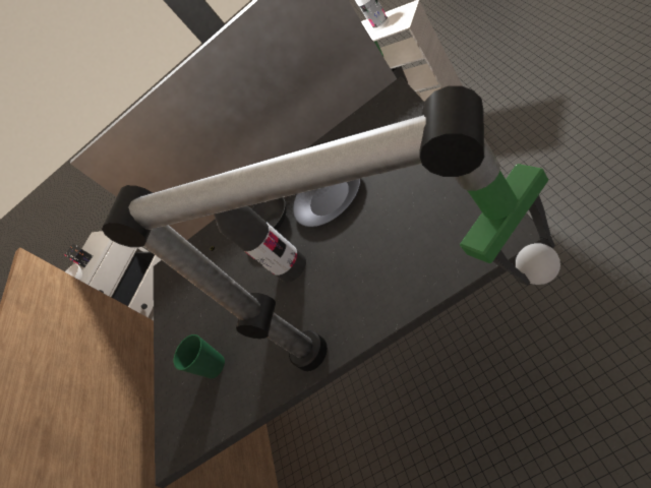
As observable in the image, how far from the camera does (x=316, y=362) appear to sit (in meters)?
1.076

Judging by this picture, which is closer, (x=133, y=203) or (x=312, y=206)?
(x=133, y=203)

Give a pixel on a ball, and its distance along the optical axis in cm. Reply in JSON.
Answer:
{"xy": [538, 263], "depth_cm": 66.8}

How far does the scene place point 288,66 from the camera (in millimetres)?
1675

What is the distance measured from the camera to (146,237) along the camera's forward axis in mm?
740

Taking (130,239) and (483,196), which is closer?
(483,196)

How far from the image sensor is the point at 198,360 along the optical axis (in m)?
1.188

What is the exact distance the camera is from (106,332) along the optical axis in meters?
1.655

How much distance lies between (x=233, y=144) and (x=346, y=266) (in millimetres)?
823

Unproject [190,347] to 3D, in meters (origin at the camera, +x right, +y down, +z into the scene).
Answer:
(-0.337, 0.258, 1.260)

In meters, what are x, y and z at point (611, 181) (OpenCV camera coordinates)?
(1.050, -0.229, 1.846)

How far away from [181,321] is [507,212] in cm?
110.6

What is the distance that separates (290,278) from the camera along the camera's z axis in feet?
4.183

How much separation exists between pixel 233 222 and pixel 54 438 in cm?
73.6

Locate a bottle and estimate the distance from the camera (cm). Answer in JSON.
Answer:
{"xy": [261, 242], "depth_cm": 117.8}

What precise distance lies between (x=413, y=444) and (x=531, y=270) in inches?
49.13

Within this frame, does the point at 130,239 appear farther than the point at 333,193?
No

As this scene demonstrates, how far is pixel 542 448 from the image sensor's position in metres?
1.507

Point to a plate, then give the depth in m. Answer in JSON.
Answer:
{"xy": [323, 203], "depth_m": 1.376}

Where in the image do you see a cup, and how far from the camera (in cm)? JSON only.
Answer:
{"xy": [204, 361], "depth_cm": 120.3}

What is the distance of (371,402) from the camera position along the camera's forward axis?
75.37 inches
